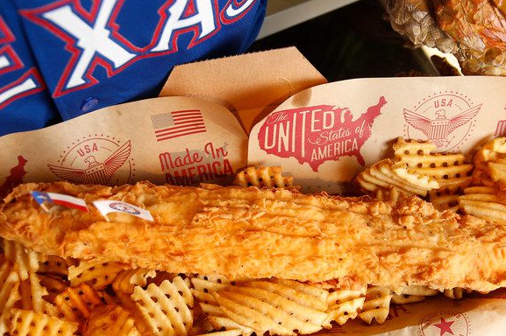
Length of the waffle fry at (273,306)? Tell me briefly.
Around 70 mm, longest side.
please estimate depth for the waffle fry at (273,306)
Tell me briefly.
380 mm, roughly.
